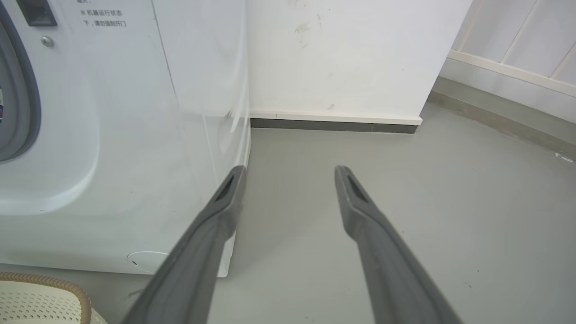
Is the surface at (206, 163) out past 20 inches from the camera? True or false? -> False.
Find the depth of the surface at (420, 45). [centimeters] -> 70.6
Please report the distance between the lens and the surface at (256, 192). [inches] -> 25.9
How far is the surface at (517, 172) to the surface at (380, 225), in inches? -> 42.2
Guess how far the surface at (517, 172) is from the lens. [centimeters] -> 77.1
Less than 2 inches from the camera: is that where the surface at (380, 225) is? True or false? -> False.
